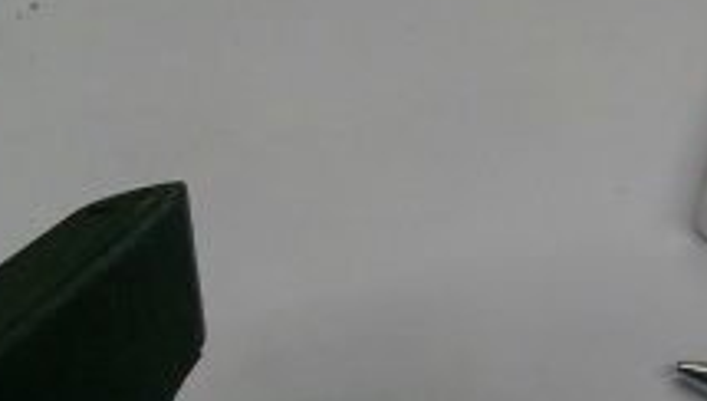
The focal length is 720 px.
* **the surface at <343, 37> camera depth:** 27.1 centimetres
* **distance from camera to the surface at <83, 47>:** 26.7 centimetres
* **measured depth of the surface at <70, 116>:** 24.7 centimetres
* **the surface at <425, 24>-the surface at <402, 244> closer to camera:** the surface at <402, 244>
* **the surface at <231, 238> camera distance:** 21.7 centimetres
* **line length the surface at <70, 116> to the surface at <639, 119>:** 19.0 centimetres
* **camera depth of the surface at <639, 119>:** 24.4 centimetres
